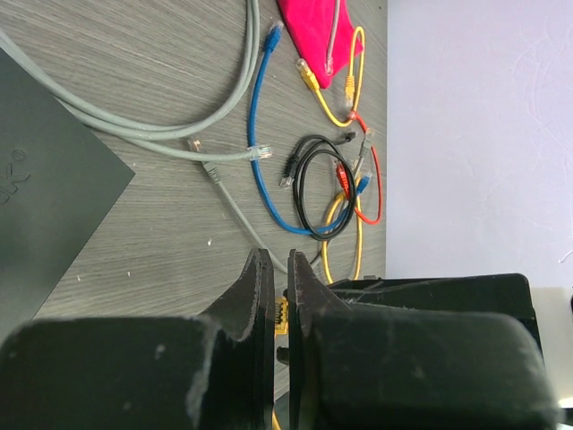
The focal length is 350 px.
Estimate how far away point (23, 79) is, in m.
0.173
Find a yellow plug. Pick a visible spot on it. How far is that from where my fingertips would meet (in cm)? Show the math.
Where the fingertips would meet: pixel (279, 260), depth: about 14.9 cm
Yellow plug: pixel (307, 75), depth: about 43.7 cm
Forward = object depth - fingertip depth = 43.7 - 14.9 = 28.8 cm
Right of the fingertips: about 2.8 cm
Down from the fingertips: about -19.4 cm
Distance = sqrt(forward^2 + right^2 + down^2) = sqrt(28.8^2 + 2.8^2 + (-19.4)^2) = 34.8 cm
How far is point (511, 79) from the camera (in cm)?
65.2
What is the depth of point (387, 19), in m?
0.748
